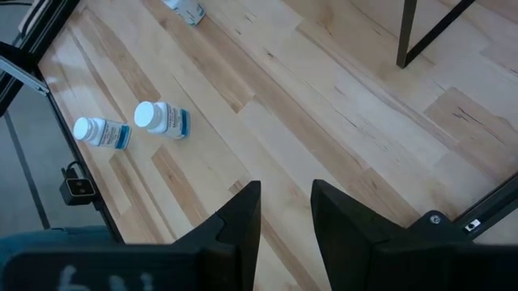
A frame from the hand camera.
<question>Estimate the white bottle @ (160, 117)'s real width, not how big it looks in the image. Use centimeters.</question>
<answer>4.8</answer>
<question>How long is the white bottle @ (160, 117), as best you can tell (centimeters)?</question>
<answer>8.8</answer>
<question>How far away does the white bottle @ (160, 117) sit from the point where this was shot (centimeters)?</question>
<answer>39.1</answer>
